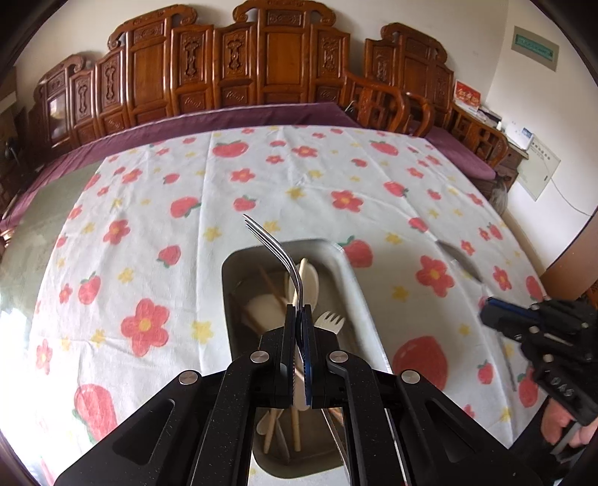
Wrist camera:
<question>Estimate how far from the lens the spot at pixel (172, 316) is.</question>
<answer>about 223 mm</answer>
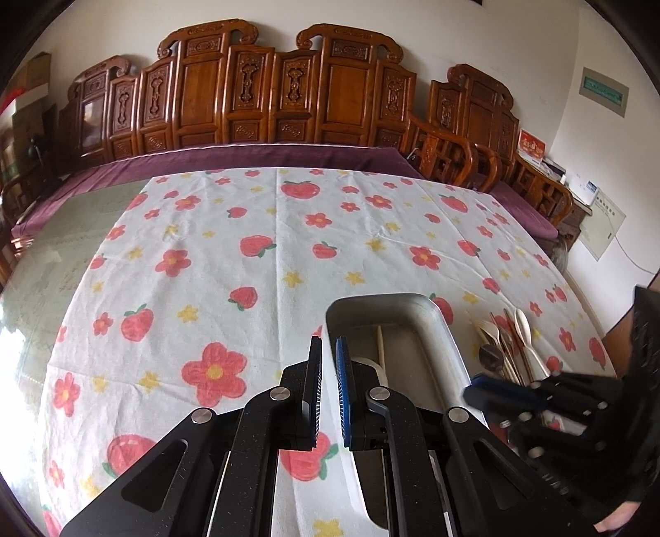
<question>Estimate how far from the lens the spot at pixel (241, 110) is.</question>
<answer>about 927 mm</answer>
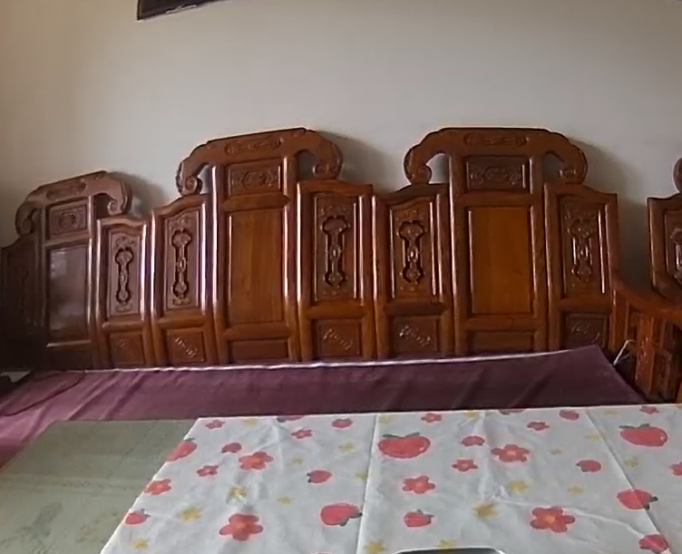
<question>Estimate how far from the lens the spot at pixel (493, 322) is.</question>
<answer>about 1518 mm</answer>
